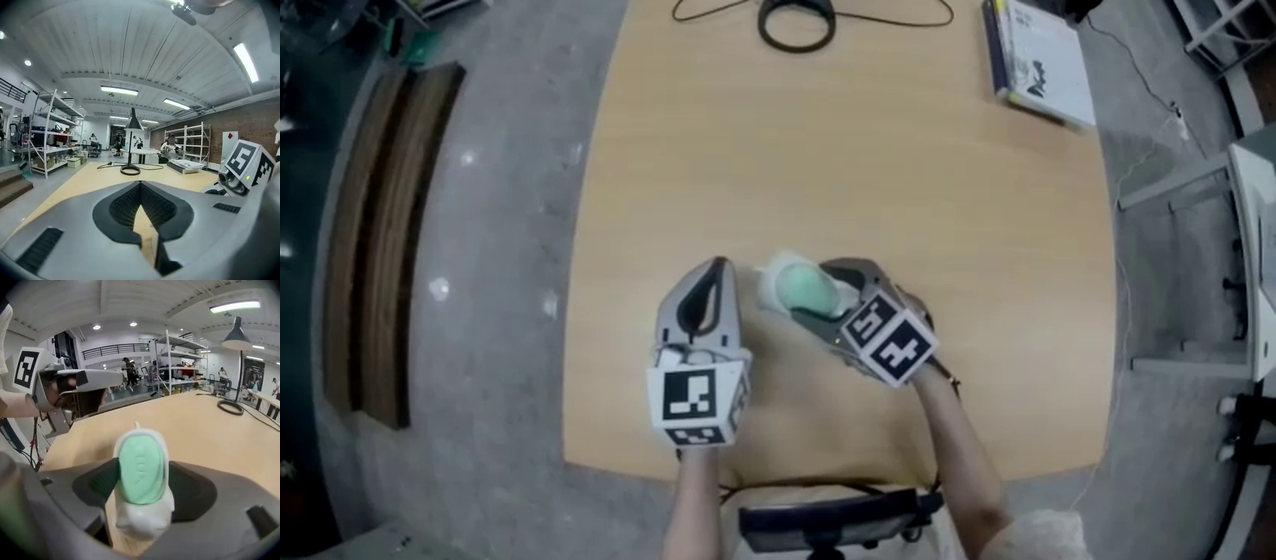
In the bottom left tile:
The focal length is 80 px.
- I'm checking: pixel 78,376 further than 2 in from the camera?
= Yes
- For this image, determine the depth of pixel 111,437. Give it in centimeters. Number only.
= 26.3
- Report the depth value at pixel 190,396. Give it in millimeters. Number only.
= 485
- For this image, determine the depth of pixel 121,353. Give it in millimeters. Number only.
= 6426
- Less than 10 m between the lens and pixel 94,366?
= Yes
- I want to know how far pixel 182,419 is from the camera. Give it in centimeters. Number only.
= 28.9
